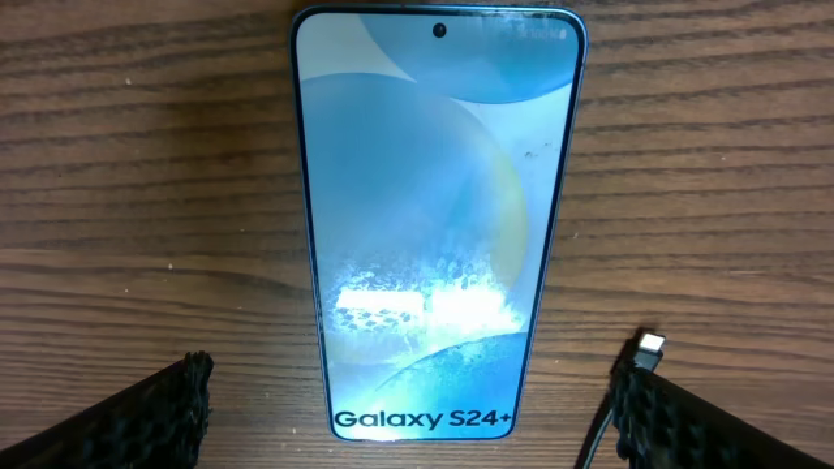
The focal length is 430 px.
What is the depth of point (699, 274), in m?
0.152
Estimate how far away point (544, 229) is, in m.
0.132
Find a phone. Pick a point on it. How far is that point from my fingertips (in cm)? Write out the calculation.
Where the fingertips would meet: at (414, 385), depth ~ 9.5 cm
Phone: at (438, 85), depth ~ 11.0 cm
Forward = object depth - fingertip depth = 11.0 - 9.5 = 1.5 cm
Right of the fingertips ~ 0.6 cm
Down from the fingertips ~ -7.3 cm
Total distance = sqrt(forward**2 + right**2 + down**2) = sqrt(1.5**2 + 0.6**2 + (-7.3)**2) = 7.5 cm
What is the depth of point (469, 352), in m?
0.153
